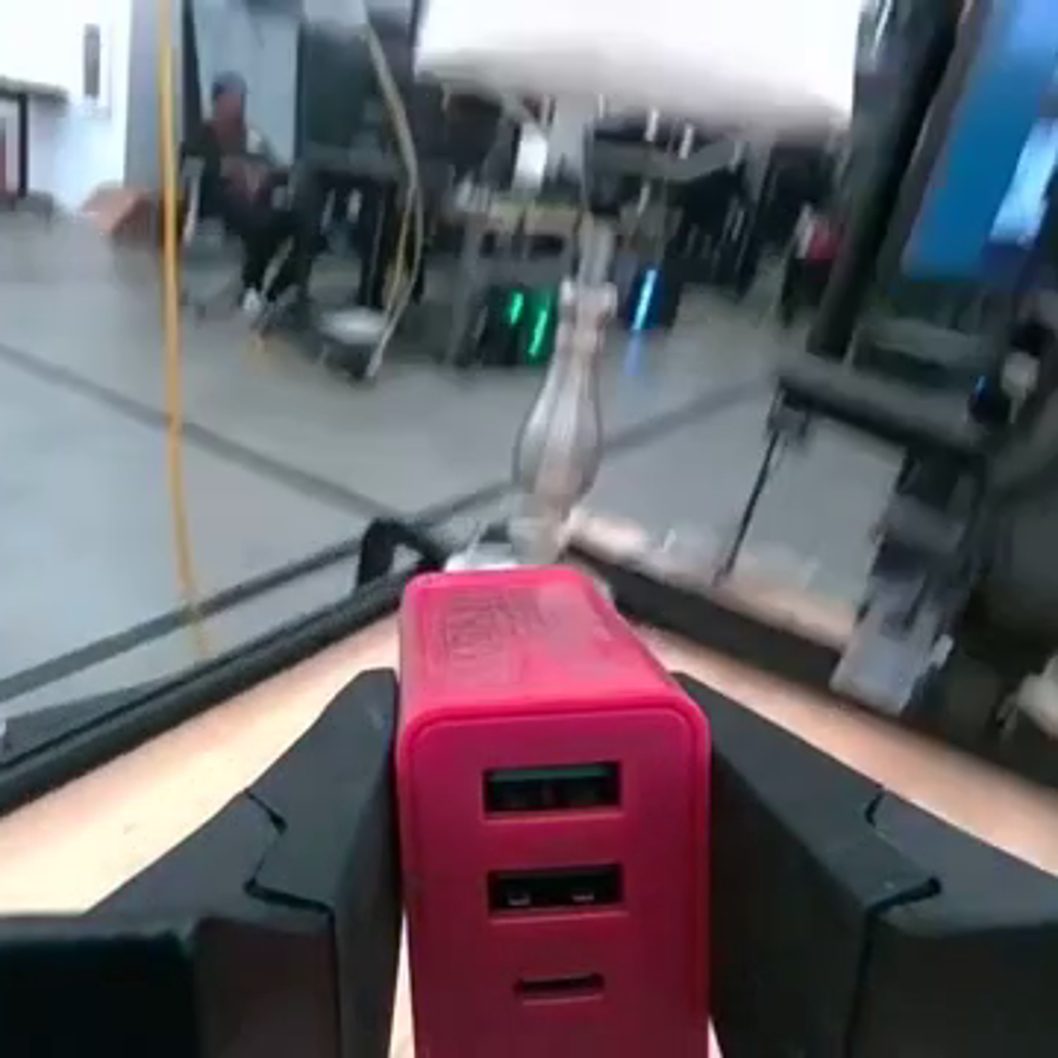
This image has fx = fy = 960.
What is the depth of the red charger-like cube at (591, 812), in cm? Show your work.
Actual size ≈ 2.7 cm
Edge pixels: (401, 812), (706, 812)
Size in pixels = 706 − 401 = 305 px
Depth = focal length × actual size / size in pixels = 960 × 2.7 / 305 = 8.5 cm
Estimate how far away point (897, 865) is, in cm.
6.3
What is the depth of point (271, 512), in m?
2.884
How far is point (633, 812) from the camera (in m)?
0.083
